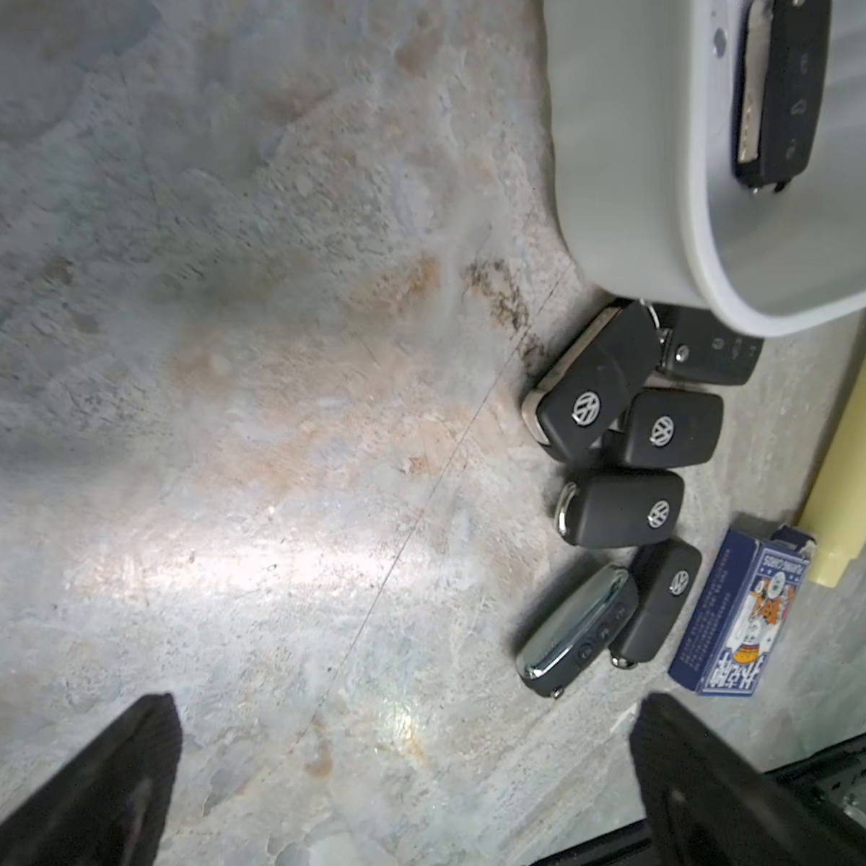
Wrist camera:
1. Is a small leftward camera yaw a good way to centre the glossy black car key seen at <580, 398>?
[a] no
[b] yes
a
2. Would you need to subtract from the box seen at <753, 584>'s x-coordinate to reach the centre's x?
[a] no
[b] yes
b
